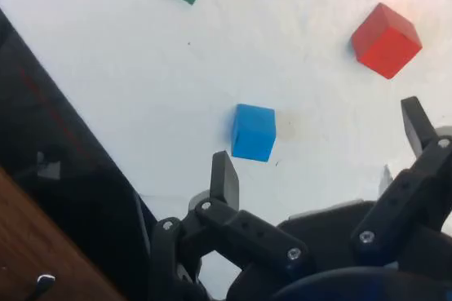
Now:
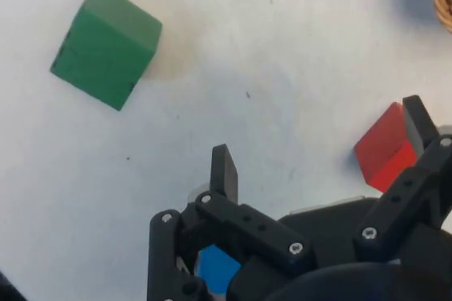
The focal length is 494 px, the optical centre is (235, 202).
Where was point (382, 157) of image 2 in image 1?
[368, 42]
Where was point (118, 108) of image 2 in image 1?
[191, 3]
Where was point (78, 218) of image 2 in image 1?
[149, 89]
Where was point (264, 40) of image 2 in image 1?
out of view
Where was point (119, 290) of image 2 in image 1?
[174, 148]
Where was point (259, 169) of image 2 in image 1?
[281, 52]
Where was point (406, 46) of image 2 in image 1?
out of view
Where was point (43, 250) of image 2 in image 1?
[122, 115]
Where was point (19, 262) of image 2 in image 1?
[104, 124]
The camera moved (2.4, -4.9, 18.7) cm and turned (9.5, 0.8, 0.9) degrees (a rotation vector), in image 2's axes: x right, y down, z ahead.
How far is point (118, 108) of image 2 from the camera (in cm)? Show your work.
In image 1: (191, 3)
Lens distortion: small
Corrected for the turn = (191, 3) rotated by (-9.5, -0.8, -0.9) degrees = (184, 94)
Shift in x = 184 - 118 = 66 px
Pixels from centre = 184 - 235 = -51 px
Depth = (focal length * move right - pixels from centre * move ahead) / shift = (494 * 2.4 - (-51) * 18.7) / 66 = (1185.6 - (-953.7)) / 66 = 2139.3 / 66 = 32.4 cm
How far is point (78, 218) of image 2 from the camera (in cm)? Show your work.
In image 1: (149, 89)
Lens distortion: small
Corrected for the turn = (149, 89) rotated by (-9.5, -0.8, -0.9) degrees = (143, 174)
Shift in x = 143 - 78 = 65 px
Pixels from centre = 143 - 235 = -92 px
Depth = (focal length * move right - pixels from centre * move ahead) / shift = (494 * 2.4 - (-92) * 18.7) / 65 = (1185.6 - (-1720.4)) / 65 = 2906 / 65 = 44.7 cm
